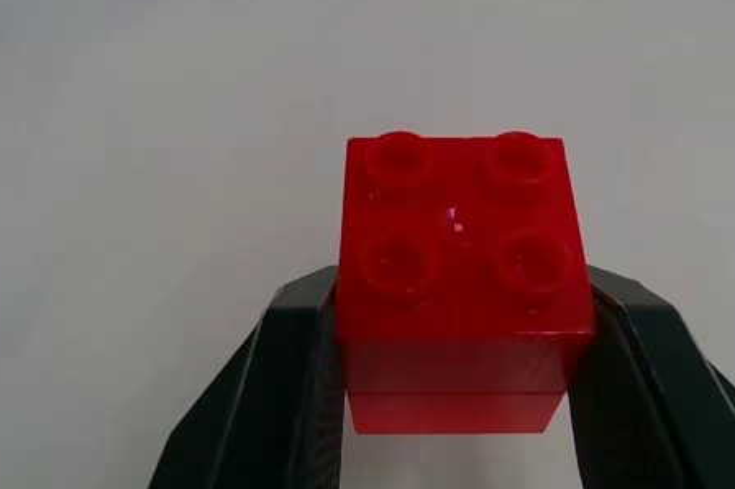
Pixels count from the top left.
measured depth of the red cube at (465, 309): 3.0 in
the red cube at (465, 309) width, estimated: 1.2 in
the red cube at (465, 309) end-to-end length: 1.7 in
